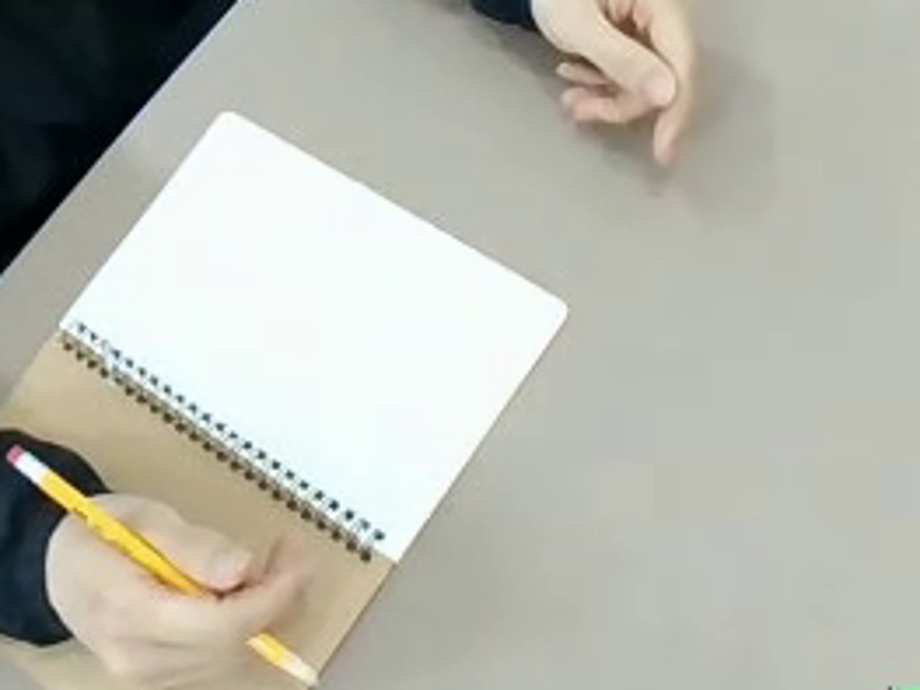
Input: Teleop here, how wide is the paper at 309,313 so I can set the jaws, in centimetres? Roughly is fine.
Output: 13
